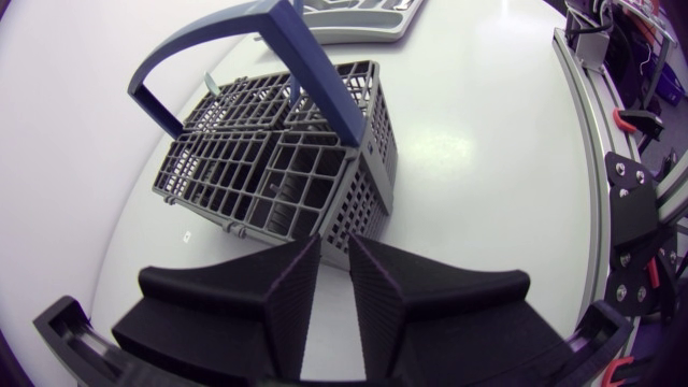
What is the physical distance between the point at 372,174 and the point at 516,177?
166mm

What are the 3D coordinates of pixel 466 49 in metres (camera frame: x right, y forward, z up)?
(0.211, 0.312, 0.201)

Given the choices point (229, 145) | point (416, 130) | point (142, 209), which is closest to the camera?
point (229, 145)

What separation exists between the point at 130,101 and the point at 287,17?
0.666 m

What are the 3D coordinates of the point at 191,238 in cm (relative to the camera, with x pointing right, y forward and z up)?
(-21.8, 32.1, -9.6)

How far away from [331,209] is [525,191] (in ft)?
0.675

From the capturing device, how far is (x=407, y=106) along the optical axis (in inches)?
11.62

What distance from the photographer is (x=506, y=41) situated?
0.957 feet

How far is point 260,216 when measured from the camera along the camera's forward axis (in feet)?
0.439

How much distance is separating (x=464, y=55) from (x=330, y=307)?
388 millimetres

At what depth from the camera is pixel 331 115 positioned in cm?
12.1

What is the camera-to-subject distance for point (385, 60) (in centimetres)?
35.9

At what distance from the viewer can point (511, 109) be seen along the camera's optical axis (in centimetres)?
23.6

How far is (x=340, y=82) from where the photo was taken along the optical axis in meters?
0.116

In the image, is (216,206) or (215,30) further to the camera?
(216,206)

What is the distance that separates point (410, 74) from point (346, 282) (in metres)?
0.289

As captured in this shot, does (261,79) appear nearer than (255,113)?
No

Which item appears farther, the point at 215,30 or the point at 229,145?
the point at 229,145

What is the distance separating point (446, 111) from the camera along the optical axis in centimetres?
27.0

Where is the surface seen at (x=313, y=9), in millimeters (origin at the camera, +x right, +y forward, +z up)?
(-54, 528, 434)

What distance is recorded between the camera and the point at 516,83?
0.249m

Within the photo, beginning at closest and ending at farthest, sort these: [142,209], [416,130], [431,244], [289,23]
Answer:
[289,23] < [431,244] < [416,130] < [142,209]

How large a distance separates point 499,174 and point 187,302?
264 mm
